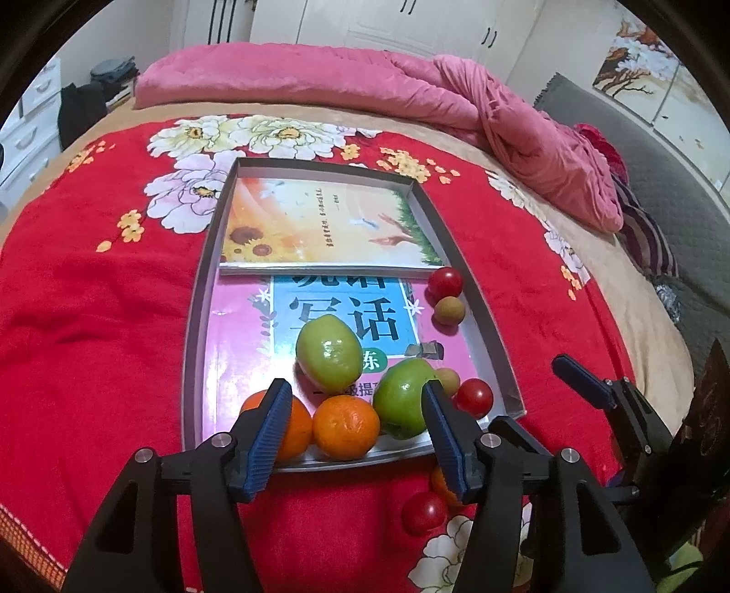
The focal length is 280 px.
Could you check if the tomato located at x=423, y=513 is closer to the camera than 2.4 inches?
No.
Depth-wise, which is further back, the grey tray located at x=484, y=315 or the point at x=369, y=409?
grey tray located at x=484, y=315
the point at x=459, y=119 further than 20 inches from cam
Yes.
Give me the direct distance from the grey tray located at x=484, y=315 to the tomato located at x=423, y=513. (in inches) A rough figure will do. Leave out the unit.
7
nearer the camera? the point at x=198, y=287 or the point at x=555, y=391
point at x=198, y=287
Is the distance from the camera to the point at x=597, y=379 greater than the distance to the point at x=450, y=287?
No.
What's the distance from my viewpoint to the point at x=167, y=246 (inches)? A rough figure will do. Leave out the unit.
8
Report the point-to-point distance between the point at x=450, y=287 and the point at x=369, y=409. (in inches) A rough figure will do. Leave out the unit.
5
